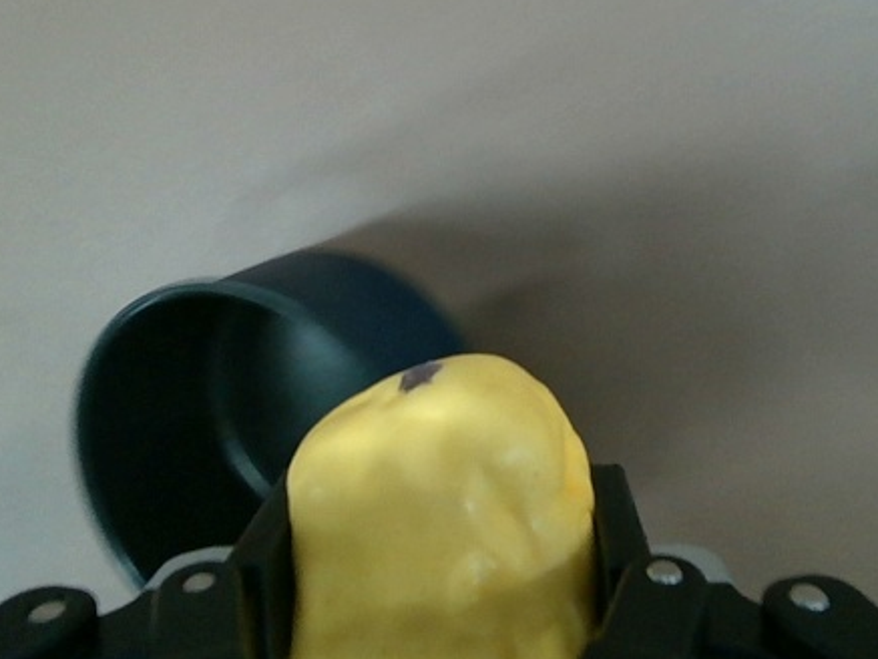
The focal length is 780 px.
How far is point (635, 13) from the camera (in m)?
0.31
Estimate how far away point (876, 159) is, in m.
0.29
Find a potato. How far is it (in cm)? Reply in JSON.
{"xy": [441, 535], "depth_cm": 13.0}
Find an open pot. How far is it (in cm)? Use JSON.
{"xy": [220, 406], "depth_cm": 39.5}
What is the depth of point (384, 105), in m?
0.35
